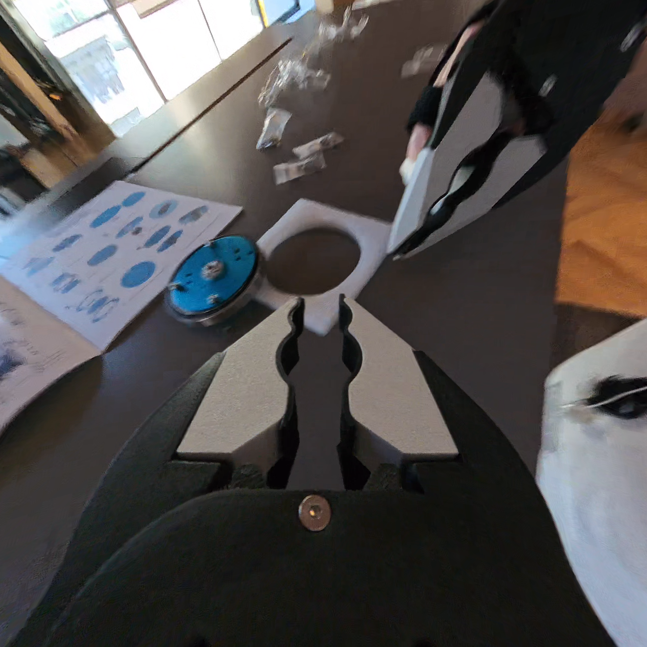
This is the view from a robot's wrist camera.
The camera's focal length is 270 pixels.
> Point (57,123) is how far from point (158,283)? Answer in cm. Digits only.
445.5
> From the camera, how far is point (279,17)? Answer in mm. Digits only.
4556
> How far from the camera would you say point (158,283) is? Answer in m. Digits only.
0.283
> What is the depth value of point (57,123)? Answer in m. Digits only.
3.010
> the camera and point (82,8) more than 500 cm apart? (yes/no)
No
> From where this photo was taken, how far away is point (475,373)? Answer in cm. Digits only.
17.3
